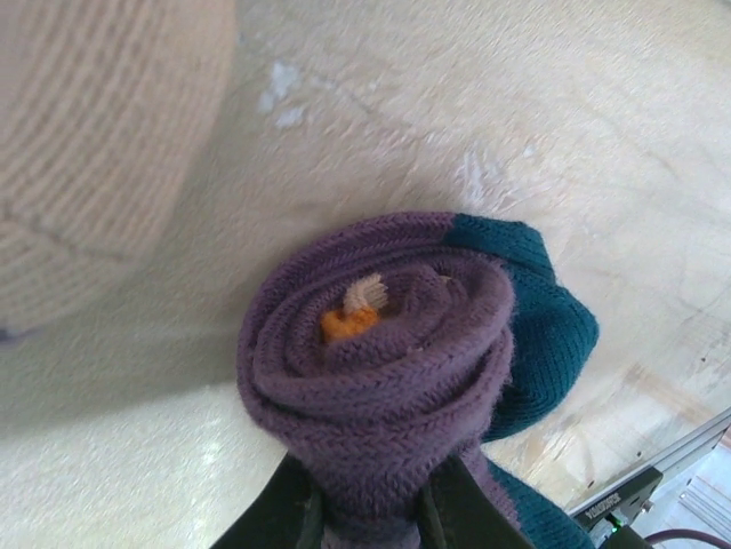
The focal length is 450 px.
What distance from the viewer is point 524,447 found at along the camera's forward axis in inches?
8.26

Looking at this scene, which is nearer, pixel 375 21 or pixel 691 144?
pixel 375 21

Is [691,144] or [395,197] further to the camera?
[691,144]

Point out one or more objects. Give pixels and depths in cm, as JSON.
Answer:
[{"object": "black block", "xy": [617, 506], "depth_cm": 33.8}]

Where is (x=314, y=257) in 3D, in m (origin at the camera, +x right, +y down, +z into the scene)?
(-0.009, -0.003, 0.089)

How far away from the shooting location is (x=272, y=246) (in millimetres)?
89

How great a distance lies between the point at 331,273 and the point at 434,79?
0.045m

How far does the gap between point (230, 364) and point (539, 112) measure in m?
0.097

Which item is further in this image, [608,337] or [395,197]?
[608,337]

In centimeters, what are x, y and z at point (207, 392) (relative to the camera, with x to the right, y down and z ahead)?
(-3.3, 2.6, 9.7)

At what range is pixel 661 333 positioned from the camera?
9.50 inches

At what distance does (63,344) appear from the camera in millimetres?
76

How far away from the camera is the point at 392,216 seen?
93mm

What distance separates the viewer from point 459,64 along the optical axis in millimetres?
93

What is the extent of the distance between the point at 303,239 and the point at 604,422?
247mm

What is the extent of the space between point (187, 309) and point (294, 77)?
0.047m

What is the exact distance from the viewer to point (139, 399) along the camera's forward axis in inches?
3.49

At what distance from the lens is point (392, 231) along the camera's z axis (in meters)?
0.092
